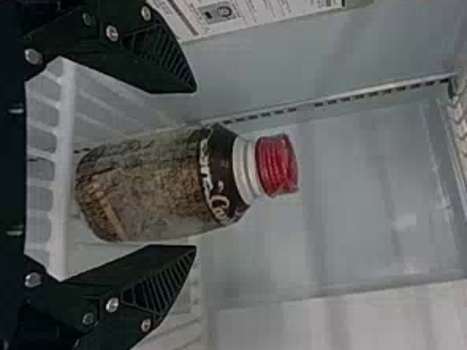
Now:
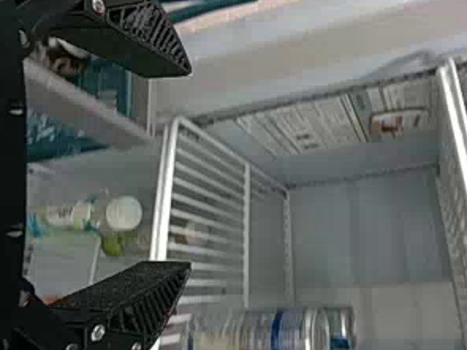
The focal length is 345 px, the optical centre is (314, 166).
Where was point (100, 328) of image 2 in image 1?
on the gripper
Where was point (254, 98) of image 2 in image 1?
out of view
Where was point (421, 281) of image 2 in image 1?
[427, 280]
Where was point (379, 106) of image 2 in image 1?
out of view
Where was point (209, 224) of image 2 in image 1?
out of view
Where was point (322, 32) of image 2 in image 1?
out of view
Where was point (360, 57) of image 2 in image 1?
out of view
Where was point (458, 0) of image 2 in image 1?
out of view
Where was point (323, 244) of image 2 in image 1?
[257, 226]
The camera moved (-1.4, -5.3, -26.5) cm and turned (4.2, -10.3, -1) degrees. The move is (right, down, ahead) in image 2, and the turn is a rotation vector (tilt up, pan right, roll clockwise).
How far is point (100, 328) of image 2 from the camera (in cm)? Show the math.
Same point in image 1: it moves with the camera, so can't triangulate
Estimated depth: about 10.3 cm
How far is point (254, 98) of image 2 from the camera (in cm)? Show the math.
Same point in image 1: out of view, so can't triangulate
Estimated depth: about 37.4 cm
